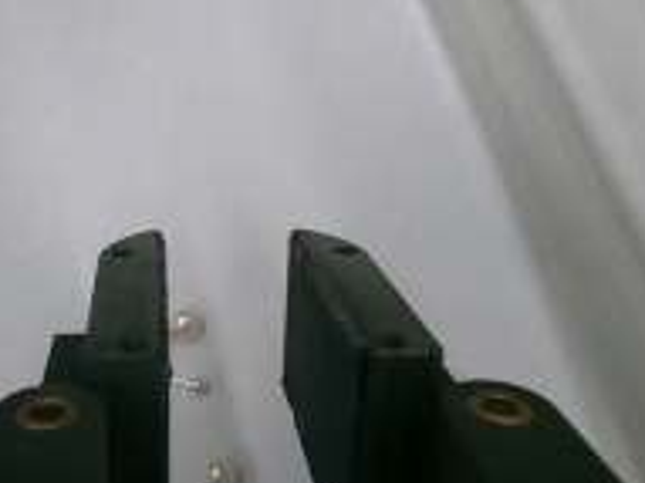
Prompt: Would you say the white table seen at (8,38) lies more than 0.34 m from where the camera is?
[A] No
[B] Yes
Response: A

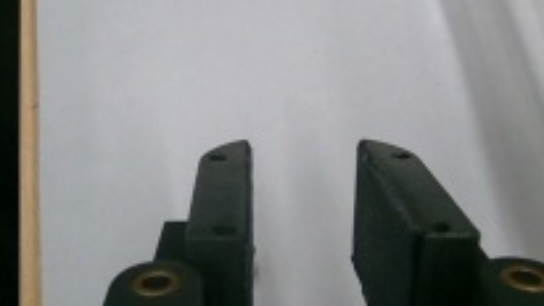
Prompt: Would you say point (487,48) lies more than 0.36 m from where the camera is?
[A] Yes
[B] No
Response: B

